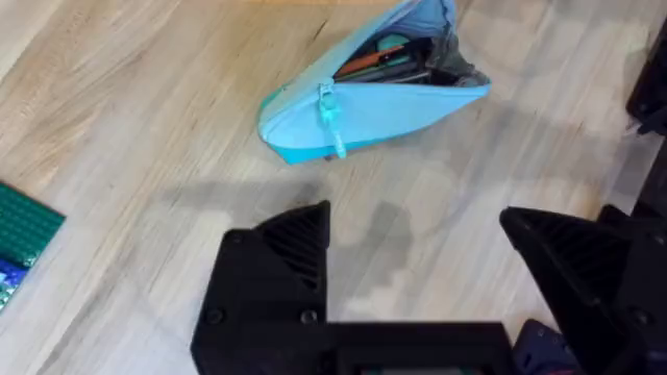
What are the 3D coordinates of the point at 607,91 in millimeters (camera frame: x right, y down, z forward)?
(366, -133, 502)

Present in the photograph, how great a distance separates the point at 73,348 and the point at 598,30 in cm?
72.0

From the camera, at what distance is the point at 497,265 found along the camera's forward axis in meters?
0.444

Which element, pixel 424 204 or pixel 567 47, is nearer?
pixel 424 204

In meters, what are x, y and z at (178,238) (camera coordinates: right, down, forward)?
(-0.153, 0.047, 0.383)

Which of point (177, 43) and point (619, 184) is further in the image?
point (619, 184)

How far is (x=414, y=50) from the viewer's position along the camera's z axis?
410mm

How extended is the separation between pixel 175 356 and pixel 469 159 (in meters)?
0.383

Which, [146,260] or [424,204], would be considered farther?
[424,204]

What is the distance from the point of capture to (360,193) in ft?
1.385

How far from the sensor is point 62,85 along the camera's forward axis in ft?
1.240

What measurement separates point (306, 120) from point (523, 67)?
0.310 meters

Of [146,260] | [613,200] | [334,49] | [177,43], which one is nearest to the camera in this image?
[334,49]

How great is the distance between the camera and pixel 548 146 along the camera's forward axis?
47.5 centimetres

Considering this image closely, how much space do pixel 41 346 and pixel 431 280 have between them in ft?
1.284

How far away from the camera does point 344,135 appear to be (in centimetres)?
38.7

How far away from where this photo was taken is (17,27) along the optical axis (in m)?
0.376

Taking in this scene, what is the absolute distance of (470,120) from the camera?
0.458 metres

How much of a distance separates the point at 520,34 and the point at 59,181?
0.554 metres

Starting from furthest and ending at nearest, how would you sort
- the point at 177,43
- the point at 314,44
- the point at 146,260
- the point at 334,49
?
the point at 314,44 → the point at 177,43 → the point at 146,260 → the point at 334,49

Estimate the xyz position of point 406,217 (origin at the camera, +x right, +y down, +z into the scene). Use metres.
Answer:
(0.086, 0.029, 0.429)

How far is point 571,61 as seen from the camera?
1.629 ft

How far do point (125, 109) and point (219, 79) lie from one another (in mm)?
99
